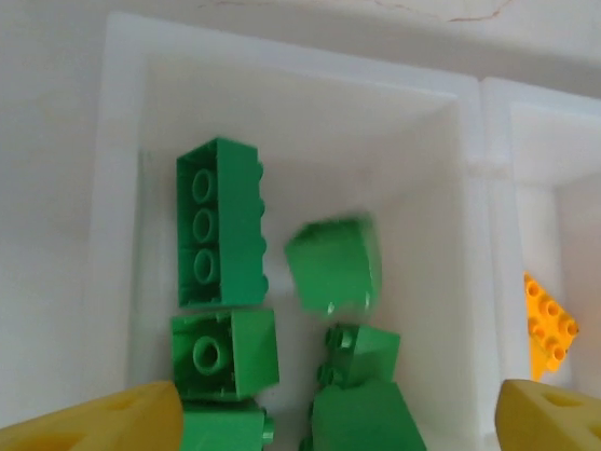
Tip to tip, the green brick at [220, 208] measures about six centimetres.
